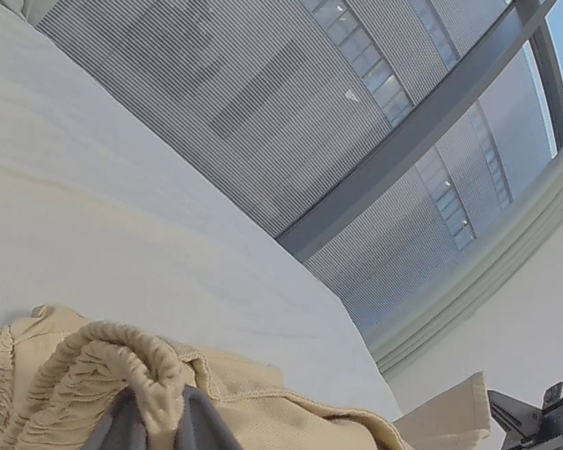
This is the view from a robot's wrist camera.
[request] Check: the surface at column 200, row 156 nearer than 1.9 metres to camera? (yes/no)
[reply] yes
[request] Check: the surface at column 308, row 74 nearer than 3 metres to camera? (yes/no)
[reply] yes
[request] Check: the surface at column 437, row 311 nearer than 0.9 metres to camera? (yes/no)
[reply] no
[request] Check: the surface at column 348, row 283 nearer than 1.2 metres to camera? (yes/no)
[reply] no
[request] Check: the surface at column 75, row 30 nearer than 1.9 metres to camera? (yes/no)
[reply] yes
